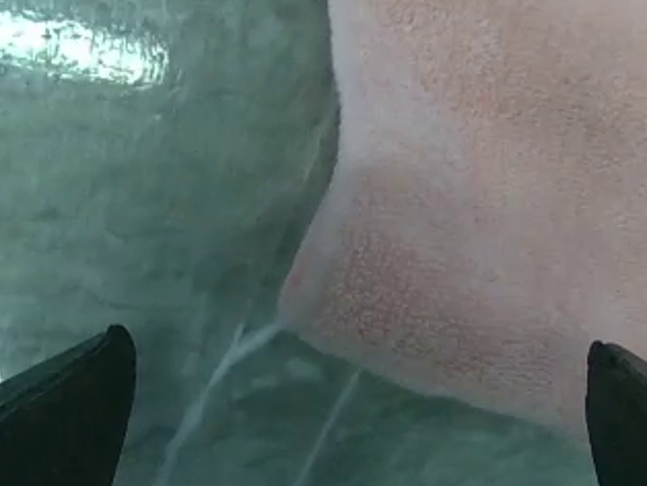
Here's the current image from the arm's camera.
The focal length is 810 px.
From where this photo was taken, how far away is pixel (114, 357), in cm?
14.5

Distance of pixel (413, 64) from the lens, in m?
0.175

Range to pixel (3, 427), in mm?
104

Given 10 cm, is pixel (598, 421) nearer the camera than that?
no

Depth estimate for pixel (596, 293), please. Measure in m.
0.188

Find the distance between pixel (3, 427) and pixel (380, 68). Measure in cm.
10.6

